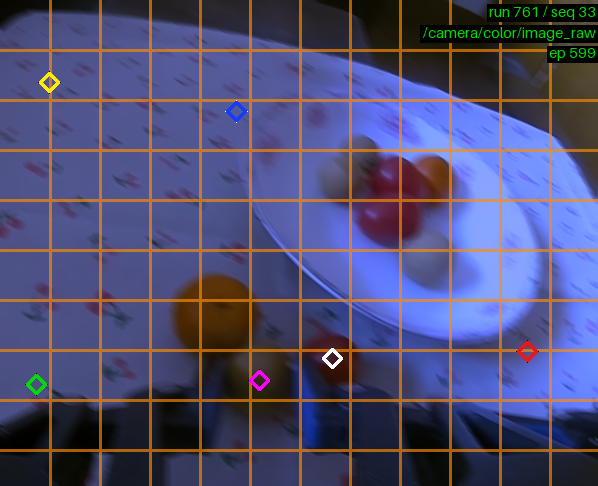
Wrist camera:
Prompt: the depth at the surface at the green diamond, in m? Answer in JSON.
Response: {"answer_m": 0.145}

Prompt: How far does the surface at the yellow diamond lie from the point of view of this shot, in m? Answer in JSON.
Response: {"answer_m": 0.257}

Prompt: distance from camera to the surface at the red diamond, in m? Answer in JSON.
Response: {"answer_m": 0.240}

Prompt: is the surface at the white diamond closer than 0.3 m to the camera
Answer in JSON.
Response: {"answer": true}

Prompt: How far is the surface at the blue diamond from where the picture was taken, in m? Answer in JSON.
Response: {"answer_m": 0.297}

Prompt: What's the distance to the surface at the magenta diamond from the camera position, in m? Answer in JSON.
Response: {"answer_m": 0.143}

